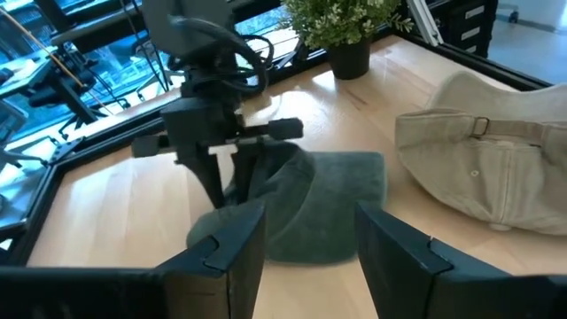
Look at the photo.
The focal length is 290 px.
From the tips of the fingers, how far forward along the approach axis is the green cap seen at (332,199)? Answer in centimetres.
17.9 cm
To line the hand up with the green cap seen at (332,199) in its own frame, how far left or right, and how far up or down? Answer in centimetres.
right 3.9 cm / down 8.7 cm
